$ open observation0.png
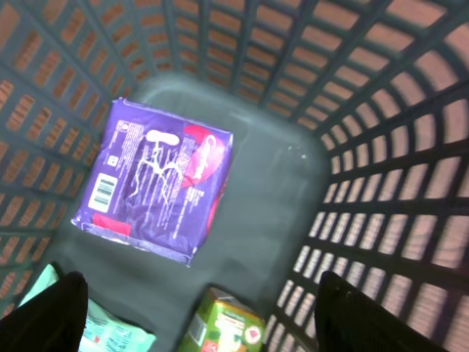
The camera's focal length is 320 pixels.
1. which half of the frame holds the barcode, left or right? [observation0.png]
left
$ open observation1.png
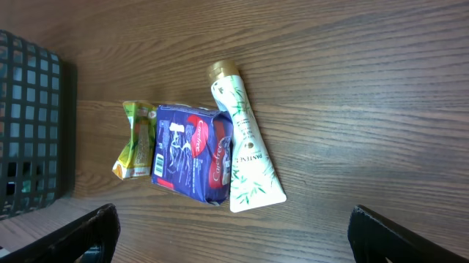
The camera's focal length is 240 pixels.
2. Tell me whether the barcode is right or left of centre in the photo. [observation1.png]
left
